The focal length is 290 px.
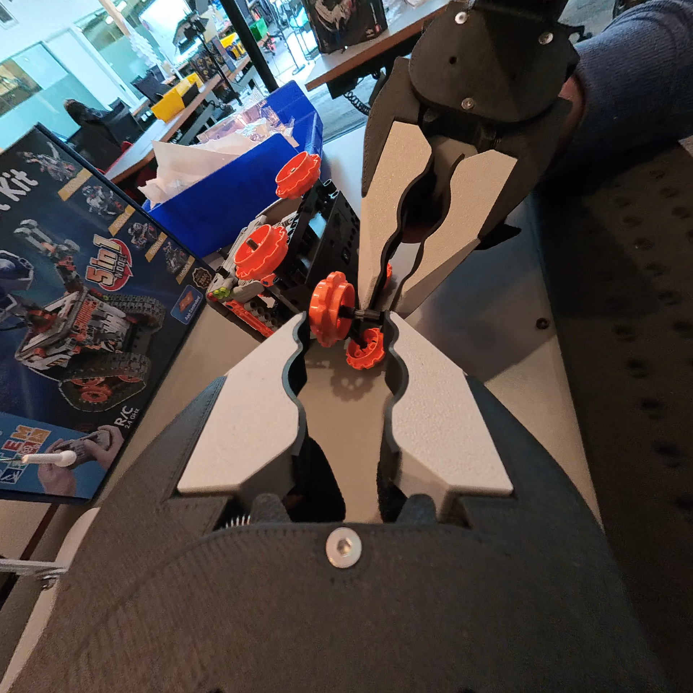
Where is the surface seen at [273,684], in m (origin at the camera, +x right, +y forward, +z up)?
(-0.009, 0.037, -0.043)

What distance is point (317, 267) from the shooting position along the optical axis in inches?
7.81

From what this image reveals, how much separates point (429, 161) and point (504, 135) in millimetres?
36

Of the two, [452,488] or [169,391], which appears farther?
[169,391]

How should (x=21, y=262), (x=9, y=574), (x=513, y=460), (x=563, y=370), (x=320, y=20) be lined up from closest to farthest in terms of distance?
(x=513, y=460), (x=563, y=370), (x=21, y=262), (x=9, y=574), (x=320, y=20)

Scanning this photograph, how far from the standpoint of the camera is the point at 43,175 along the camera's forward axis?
28.8 centimetres

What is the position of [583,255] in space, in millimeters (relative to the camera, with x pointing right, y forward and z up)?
(159, 195, 61)

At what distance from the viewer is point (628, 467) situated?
135mm

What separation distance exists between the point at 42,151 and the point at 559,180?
48.2 centimetres

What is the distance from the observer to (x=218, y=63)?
88.91 inches

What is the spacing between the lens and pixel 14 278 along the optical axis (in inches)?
10.55

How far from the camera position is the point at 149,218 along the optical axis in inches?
14.52

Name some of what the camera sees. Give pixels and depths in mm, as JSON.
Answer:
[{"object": "large wheel", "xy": [332, 313], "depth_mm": 143}, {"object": "kit box", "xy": [75, 300], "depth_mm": 302}, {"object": "blue bin", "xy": [232, 195], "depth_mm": 421}]

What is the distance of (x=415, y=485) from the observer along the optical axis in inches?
2.68

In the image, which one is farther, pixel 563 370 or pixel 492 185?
pixel 563 370

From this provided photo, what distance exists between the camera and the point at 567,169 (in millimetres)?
230

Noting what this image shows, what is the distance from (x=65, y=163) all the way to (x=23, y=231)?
8.7 centimetres

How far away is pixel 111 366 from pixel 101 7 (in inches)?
297.94
